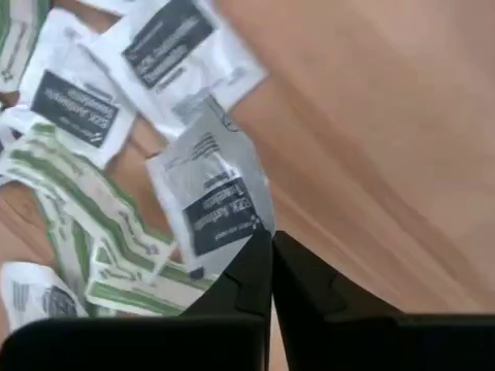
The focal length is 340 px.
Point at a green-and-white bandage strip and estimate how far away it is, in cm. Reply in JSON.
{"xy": [37, 163], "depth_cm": 15.2}
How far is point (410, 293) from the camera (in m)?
0.13
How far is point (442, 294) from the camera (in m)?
0.13
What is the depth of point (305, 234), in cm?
13.5
